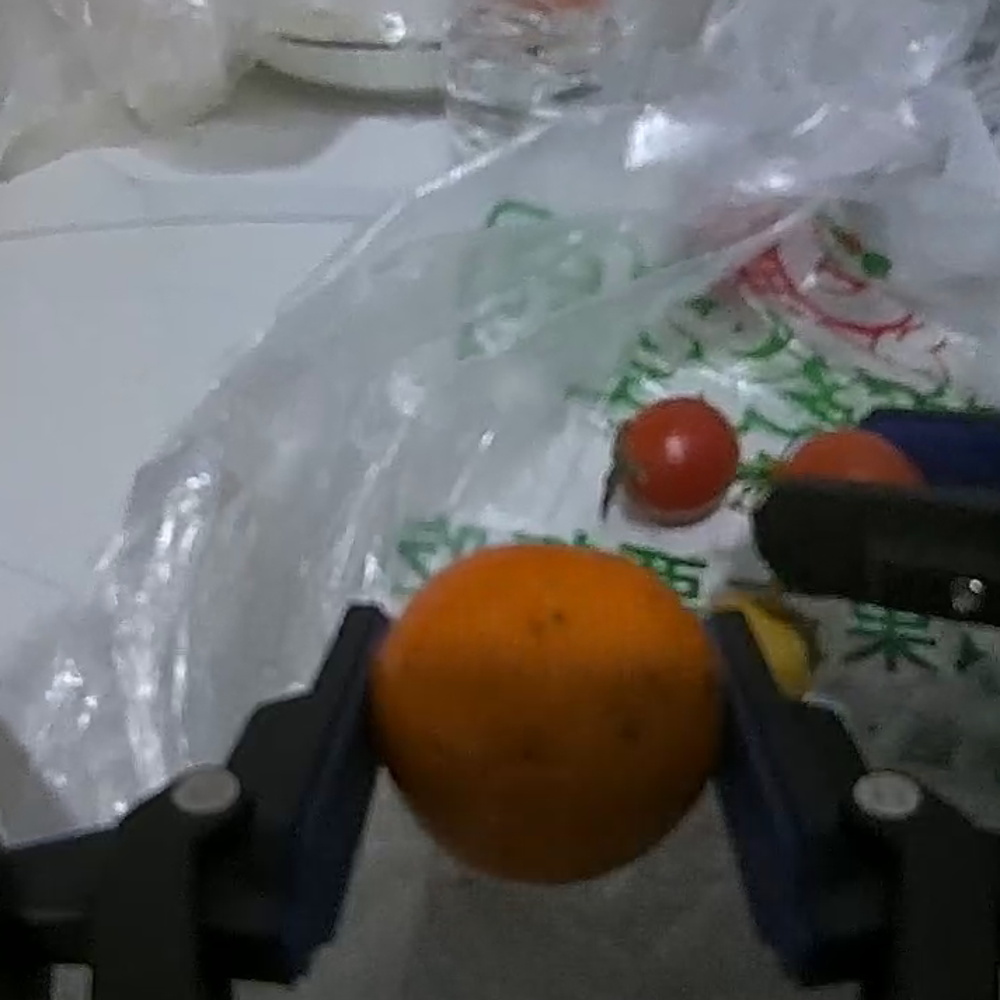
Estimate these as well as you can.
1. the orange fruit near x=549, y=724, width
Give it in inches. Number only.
1.6
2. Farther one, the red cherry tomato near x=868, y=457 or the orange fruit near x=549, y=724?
red cherry tomato
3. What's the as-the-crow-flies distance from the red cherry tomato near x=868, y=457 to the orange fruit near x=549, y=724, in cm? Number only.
7.6
